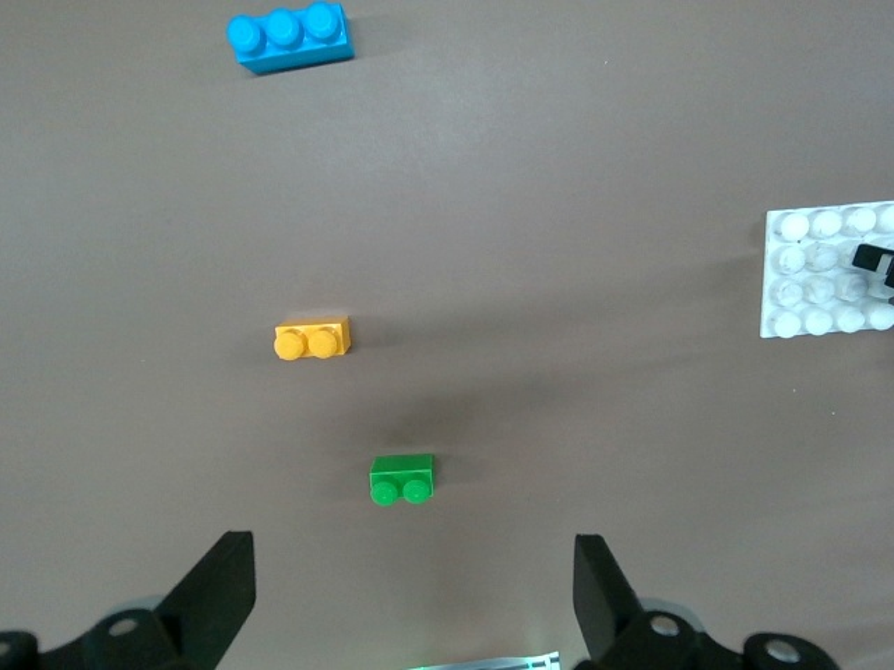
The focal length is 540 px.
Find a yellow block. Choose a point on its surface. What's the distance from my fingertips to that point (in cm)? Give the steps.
Where the fingertips would meet: pixel (417, 545), depth ≈ 16.4 cm
Yellow block: pixel (309, 338), depth ≈ 50.2 cm
Ahead = object depth - fingertip depth = 50.2 - 16.4 = 33.8 cm
Right of the fingertips ≈ -12.1 cm
Down from the fingertips ≈ -6.5 cm
Total distance = √(ahead² + right² + down²) = √(33.8² + (-12.1)² + (-6.5)²) = 36.5 cm
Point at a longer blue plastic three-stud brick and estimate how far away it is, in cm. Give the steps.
Position in the image: (281, 41)
Opposite edges: (233, 47), (347, 28)
Span in the image = √((347 - 233)² + (47 - 28)²) = 116 px
Actual span ≈ 9.4 cm
Depth = focal length × actual span / span in the image = 540 × 9.4 / 116 = 43.8 cm
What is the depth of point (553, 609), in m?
0.628
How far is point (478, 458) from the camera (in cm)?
57.9
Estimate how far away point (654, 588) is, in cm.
62.3
